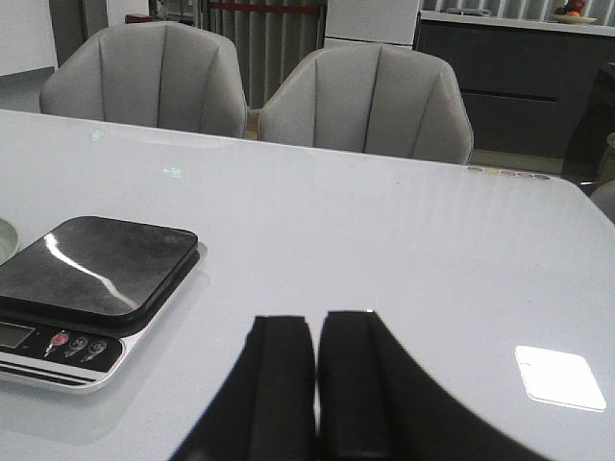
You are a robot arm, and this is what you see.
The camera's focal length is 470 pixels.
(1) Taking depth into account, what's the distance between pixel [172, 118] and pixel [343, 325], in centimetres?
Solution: Roughly 118 cm in a straight line.
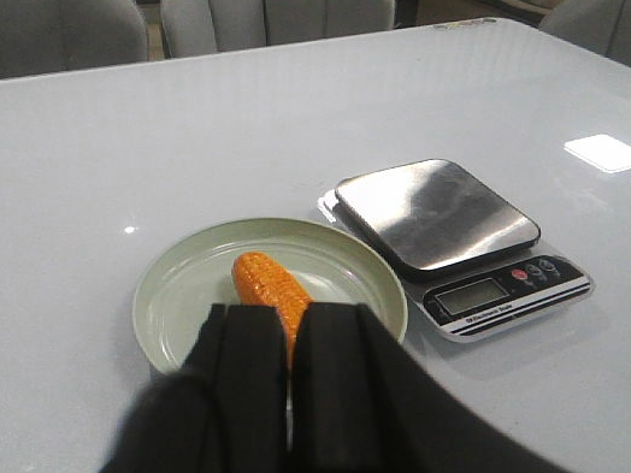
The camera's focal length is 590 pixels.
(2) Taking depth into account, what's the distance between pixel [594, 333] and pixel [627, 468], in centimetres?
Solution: Roughly 11 cm in a straight line.
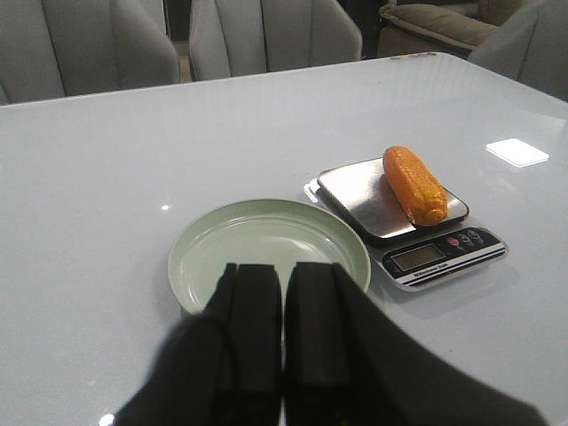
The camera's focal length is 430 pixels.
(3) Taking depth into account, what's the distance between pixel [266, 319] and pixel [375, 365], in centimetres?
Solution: Roughly 3 cm in a straight line.
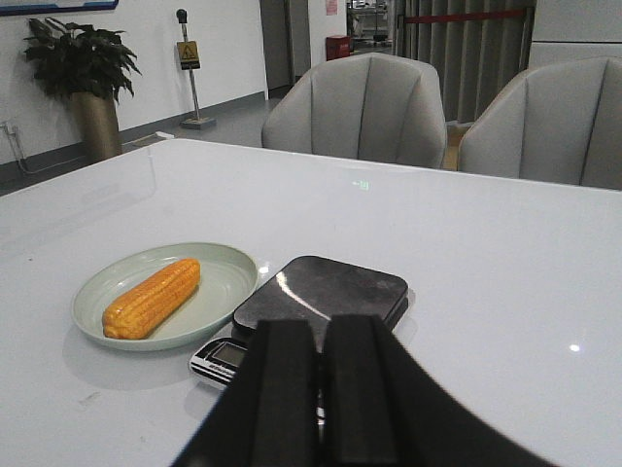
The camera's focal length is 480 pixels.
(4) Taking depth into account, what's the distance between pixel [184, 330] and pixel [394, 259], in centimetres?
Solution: Roughly 27 cm in a straight line.
